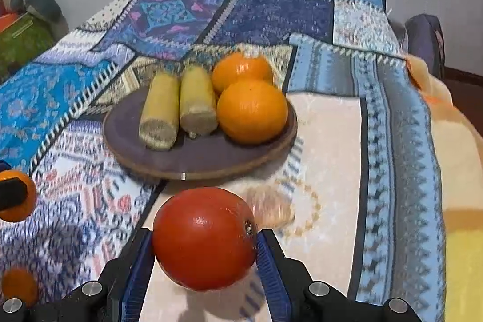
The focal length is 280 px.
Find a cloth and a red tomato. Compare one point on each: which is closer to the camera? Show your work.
Cloth: pixel (402, 151), depth: about 21.2 cm
Red tomato: pixel (205, 239), depth: about 10.8 cm
Compare the depths: 10.8 < 21.2
Closer: red tomato
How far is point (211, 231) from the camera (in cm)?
10.9
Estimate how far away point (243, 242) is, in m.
0.110
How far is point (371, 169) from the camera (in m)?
0.209
